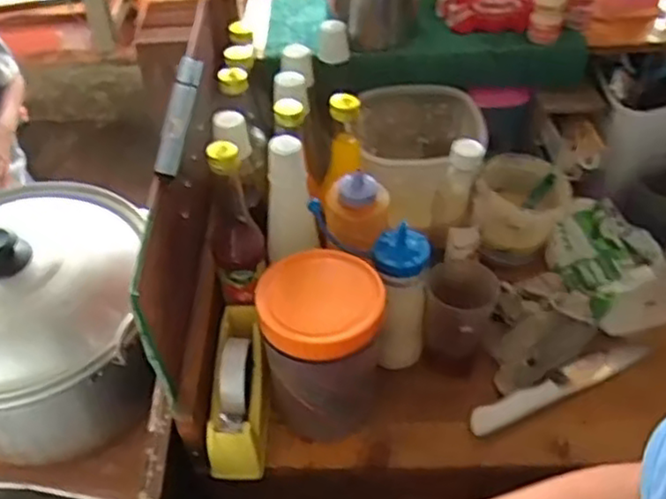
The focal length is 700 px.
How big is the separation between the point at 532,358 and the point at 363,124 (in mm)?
373

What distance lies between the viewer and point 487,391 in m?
0.814

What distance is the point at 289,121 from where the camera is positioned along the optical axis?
75.0cm

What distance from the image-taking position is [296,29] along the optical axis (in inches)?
39.62

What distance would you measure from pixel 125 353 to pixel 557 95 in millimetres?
647

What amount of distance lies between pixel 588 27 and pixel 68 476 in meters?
0.877

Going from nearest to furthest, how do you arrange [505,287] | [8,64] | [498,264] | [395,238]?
[395,238] < [505,287] < [498,264] < [8,64]

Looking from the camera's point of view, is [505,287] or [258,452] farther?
[505,287]

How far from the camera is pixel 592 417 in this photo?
0.775 meters

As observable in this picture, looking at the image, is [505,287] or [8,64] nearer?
[505,287]

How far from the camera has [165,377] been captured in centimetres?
66.0

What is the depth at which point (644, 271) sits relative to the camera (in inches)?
32.87

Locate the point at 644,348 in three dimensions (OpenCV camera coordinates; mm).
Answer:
(368, 118, 841)

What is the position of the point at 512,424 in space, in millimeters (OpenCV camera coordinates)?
(195, 192, 769)

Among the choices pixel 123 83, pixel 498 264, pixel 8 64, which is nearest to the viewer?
pixel 498 264

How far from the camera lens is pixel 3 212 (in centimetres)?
85.9

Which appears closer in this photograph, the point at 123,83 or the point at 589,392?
the point at 589,392

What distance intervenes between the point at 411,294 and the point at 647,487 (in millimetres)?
362

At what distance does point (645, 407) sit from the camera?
77.8cm

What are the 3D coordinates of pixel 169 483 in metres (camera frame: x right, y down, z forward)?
(-0.185, 0.265, 0.780)

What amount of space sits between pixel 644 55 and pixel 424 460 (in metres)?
0.597

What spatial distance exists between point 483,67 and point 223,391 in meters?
0.554

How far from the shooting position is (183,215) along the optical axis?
0.739 meters
